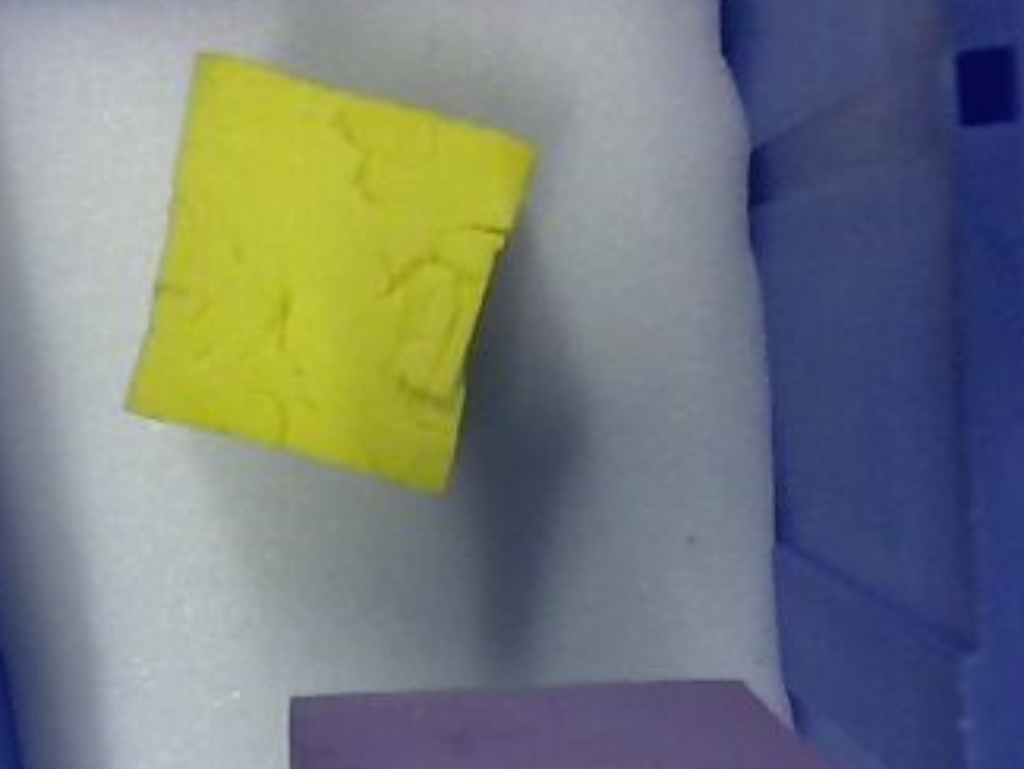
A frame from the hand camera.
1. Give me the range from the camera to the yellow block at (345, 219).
244 mm.
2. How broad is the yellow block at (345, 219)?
53 mm.
